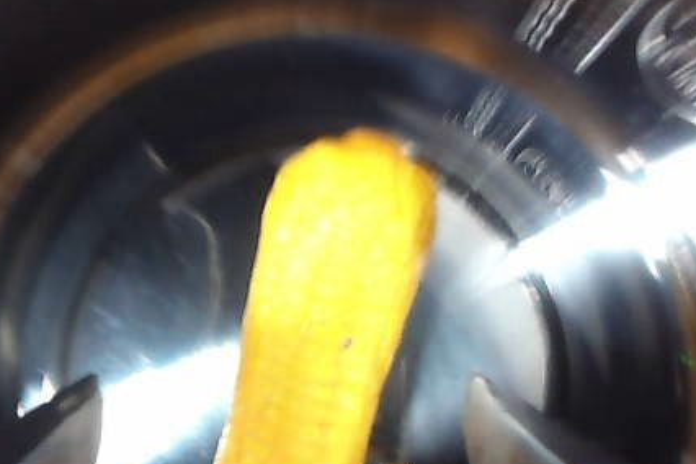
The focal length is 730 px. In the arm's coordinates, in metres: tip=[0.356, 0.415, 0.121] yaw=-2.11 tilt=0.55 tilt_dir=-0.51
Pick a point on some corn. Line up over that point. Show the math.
Corn: pixel (321, 383)
Where the gripper would land: (286, 392)
Gap right in the image ~ 0.008 m
Gap up in the image ~ 0.002 m
Image right, in the arm's axes = (cos(yaw), sin(yaw)) = (cos(-2.11), sin(-2.11)) = (-0.513, -0.858)
Image up, in the arm's axes = (-sin(yaw), cos(yaw)) = (0.858, -0.513)
Move = gap right * image right + gap up * image up = 0.008 * (-0.513, -0.858) + 0.002 * (0.858, -0.513) = (-0.002, -0.008) m
Target = tip + move = (0.356, 0.415) + (-0.002, -0.008) = (0.354, 0.407) m
Length of the move = sqrt((-0.002)**2 + (-0.008)**2) = 0.008 m
Lined up to begin with (within 0.02 m)? 0.008 < 0.02, so yes
